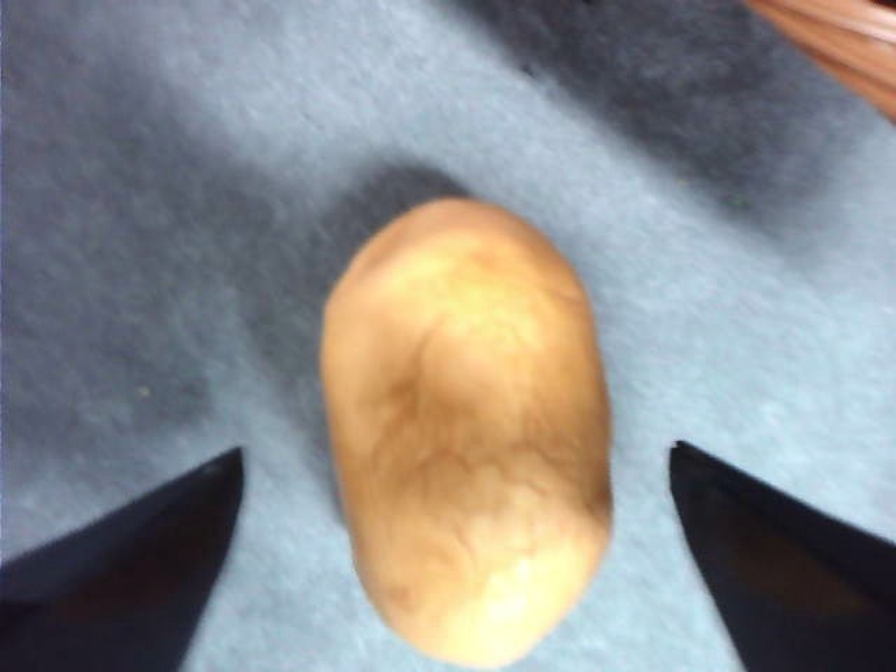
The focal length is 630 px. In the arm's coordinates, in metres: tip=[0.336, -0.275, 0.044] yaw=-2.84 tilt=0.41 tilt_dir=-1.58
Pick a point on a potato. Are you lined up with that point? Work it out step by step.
Potato: pixel (471, 436)
Where the gripper would land: (458, 465)
Offset right in the image ≈ -0.001 m
Offset up in the image ≈ 0.009 m
Image right, in the arm's axes = (cos(yaw), sin(yaw)) = (cos(-2.84), sin(-2.84)) = (-0.955, -0.297)
Image up, in the arm's axes = (-sin(yaw), cos(yaw)) = (0.297, -0.955)
Move = offset right × image right + offset up × image up = -0.001 × (-0.955, -0.297) + 0.009 × (0.297, -0.955) = (0.004, -0.008) m
Target = tip + move = (0.336, -0.275) + (0.004, -0.008) = (0.340, -0.283) m
Distance to move = √(0.004² + (-0.008)²) = 0.009 m
Lined up (within 0.02 m)? 0.009 < 0.02, so yes
